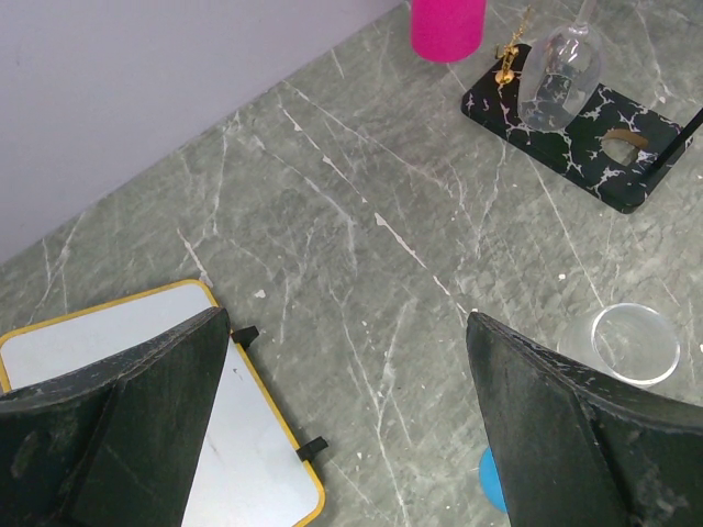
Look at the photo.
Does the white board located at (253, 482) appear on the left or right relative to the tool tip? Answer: Left
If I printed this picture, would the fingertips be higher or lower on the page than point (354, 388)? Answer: Higher
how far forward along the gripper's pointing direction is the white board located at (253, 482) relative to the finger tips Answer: 2.3 cm
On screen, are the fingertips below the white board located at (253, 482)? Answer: No
